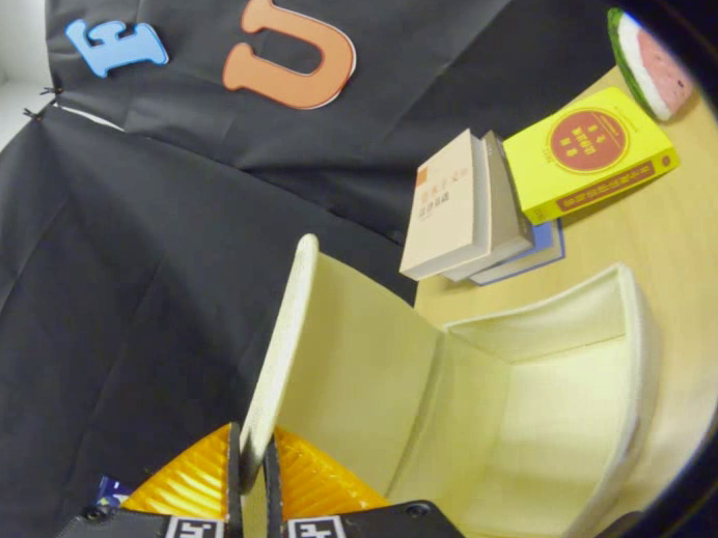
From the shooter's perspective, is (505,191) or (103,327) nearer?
(505,191)

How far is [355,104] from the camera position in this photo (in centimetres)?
73.3

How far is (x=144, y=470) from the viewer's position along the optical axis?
61.2 cm

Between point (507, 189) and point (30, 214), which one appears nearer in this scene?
point (507, 189)

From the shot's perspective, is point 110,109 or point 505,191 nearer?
point 505,191

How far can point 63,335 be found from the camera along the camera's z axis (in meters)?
0.603

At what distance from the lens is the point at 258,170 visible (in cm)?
97.0

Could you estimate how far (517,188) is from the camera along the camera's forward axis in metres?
0.446

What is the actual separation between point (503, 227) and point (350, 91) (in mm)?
530

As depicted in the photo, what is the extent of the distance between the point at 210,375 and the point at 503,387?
75.7 cm

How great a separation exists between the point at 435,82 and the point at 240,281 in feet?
2.596

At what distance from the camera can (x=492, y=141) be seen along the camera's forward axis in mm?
552

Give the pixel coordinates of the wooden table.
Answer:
(689, 244)

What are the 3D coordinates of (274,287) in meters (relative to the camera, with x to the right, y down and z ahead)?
(-0.240, 0.061, 0.933)

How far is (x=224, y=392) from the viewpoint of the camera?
31.76 inches

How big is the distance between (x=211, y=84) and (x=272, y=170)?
1.189 ft

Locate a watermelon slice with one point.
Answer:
[650,65]

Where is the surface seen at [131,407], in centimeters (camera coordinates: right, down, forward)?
(-57.0, 42.9, 65.4)

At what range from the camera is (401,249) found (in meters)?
1.107

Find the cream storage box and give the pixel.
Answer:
[523,409]
